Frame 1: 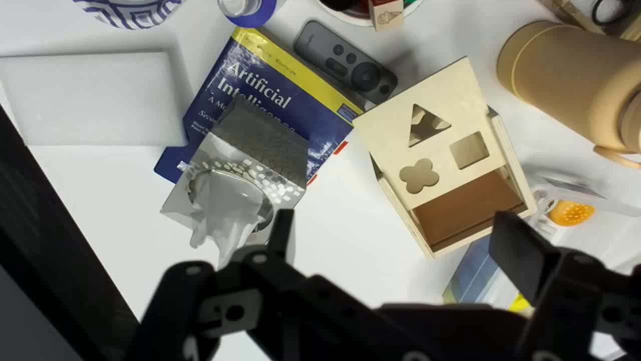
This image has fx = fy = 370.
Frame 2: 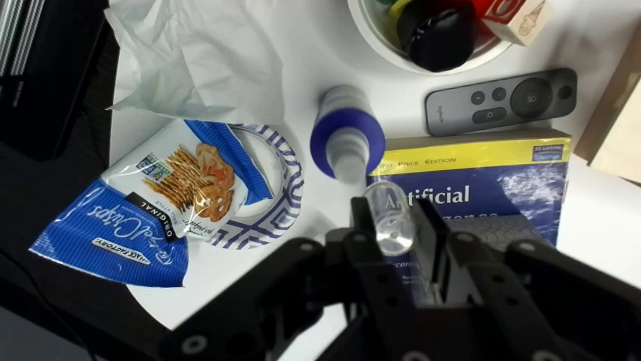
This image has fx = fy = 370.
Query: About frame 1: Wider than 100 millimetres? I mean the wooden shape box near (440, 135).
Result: Yep.
